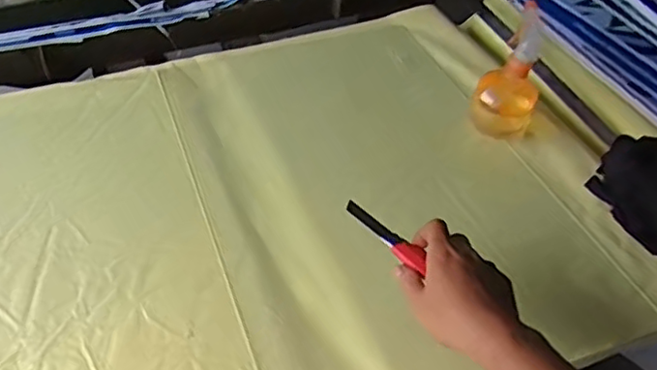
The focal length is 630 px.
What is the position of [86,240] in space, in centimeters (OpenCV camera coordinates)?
(-28.0, 6.5, 70.8)

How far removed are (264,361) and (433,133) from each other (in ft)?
1.306

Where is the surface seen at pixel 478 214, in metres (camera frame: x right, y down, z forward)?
(0.175, 0.034, 0.784)

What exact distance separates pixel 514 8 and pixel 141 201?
66.2 centimetres

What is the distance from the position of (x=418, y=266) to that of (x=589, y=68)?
50.1 centimetres

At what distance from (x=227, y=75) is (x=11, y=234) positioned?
0.390 metres

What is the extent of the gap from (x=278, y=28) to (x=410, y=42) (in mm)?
217

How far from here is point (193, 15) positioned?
979 millimetres

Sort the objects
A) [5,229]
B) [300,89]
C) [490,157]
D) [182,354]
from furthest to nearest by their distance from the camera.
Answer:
1. [300,89]
2. [490,157]
3. [5,229]
4. [182,354]

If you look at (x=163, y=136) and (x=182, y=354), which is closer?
(x=182, y=354)

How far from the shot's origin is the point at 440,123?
0.886m

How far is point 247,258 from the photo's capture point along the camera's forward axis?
0.714m

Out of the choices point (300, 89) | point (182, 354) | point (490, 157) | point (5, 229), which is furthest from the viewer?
point (300, 89)

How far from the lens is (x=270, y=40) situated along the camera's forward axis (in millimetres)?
1043

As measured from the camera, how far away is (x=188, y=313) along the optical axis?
0.658 metres

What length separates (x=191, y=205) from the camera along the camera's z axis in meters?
0.758

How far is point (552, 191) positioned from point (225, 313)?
43.0 cm

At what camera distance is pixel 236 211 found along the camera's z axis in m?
0.765

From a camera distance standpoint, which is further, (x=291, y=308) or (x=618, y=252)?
(x=618, y=252)

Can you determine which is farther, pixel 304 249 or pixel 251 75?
pixel 251 75

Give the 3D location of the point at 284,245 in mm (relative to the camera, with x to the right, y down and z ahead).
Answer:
(-52, 69, 737)

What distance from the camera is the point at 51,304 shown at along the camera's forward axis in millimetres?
649

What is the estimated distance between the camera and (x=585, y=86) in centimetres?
98.1
